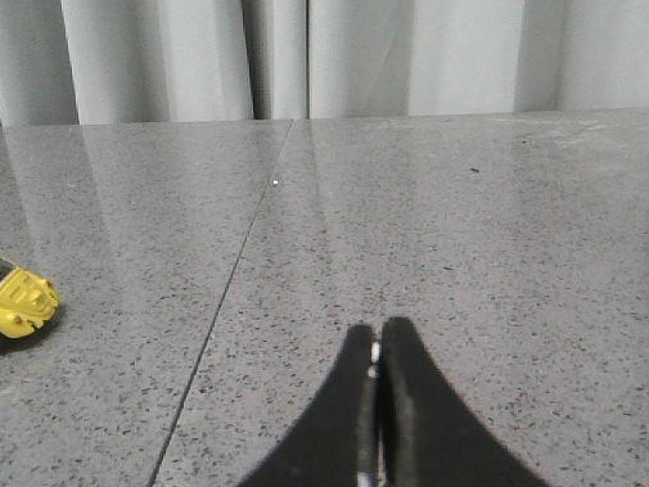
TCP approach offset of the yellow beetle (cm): 16.2
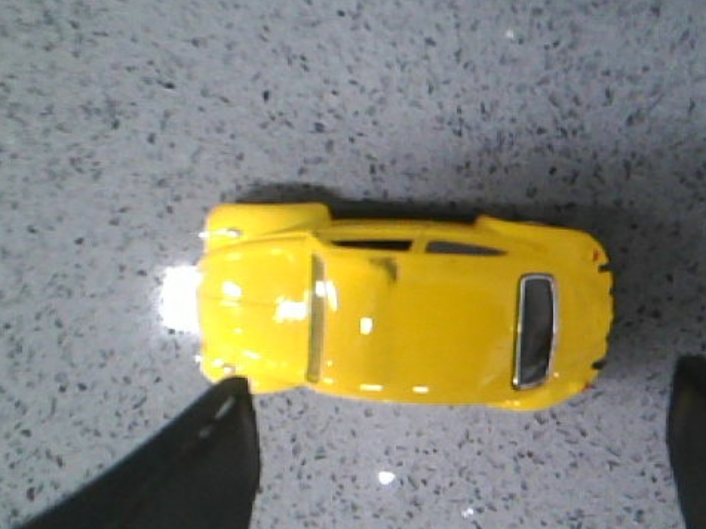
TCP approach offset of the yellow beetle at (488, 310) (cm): 4.8
